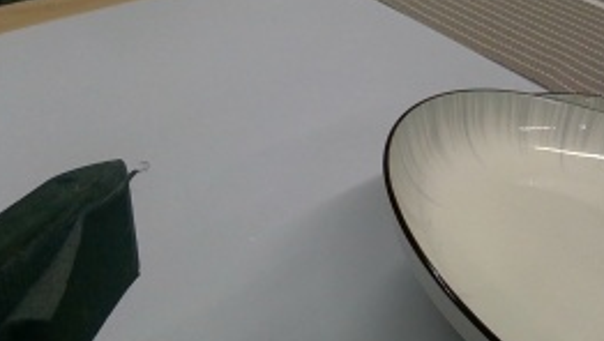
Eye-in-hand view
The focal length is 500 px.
Taking depth into account, the surface at (287, 141) and the surface at (1, 254) are 229mm apart.
From the lens, the surface at (363, 67) is about 344mm away.
Measured from the camera, the farther of the surface at (287, 141) and the surface at (146, 42) is the surface at (146, 42).
